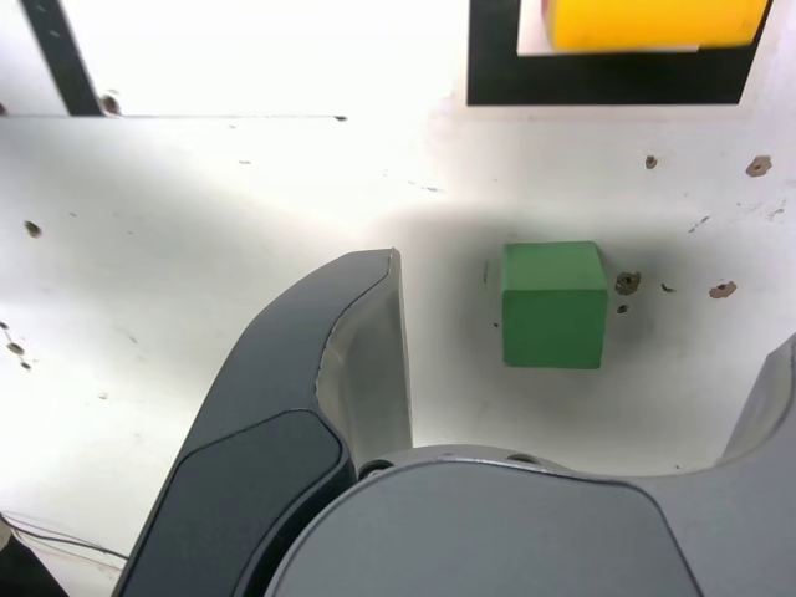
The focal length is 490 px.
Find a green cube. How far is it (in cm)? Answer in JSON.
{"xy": [554, 280], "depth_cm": 19.0}
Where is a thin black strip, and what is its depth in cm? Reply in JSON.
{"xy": [72, 87], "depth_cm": 22.1}
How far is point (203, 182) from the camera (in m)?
0.235
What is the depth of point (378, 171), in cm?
21.4
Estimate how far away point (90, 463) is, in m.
0.411
